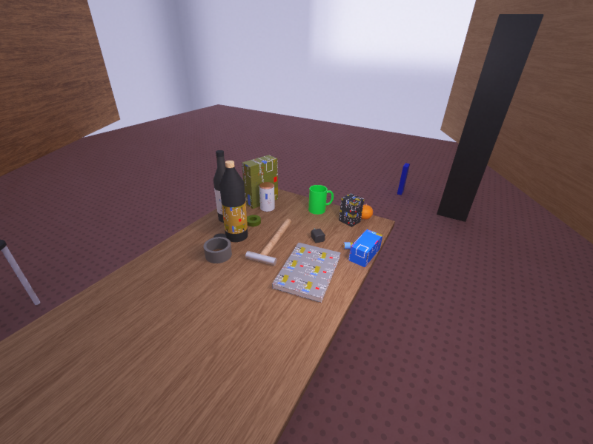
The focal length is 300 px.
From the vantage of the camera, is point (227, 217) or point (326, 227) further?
point (326, 227)

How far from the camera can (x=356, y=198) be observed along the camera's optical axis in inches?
49.93

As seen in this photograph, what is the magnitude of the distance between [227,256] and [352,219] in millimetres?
530

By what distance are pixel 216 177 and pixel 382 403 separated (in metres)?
1.256

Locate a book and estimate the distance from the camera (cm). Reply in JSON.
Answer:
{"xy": [307, 271], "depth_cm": 101.6}

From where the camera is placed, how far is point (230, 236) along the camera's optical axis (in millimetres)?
1169

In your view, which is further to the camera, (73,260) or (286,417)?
(73,260)

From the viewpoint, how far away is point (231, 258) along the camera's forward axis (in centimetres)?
109.7

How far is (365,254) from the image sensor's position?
3.430ft

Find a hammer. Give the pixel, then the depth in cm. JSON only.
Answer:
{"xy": [269, 247], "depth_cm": 111.9}

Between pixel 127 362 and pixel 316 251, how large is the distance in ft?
2.141

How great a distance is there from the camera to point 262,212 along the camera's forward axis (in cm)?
137.6

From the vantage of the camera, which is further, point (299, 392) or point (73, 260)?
point (73, 260)

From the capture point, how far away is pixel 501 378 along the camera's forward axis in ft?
4.992

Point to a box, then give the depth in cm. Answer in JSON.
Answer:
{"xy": [259, 176], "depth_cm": 134.7}

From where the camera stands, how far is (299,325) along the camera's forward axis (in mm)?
856

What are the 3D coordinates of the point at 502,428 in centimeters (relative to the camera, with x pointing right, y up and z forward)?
(90.0, -90.0, 132.9)

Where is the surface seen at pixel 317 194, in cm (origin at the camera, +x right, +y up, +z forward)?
(9.2, 12.1, 132.1)

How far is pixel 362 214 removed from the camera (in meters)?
1.315

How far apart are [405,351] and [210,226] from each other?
4.001 feet

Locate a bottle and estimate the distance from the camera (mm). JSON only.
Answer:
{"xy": [233, 203], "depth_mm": 1091}
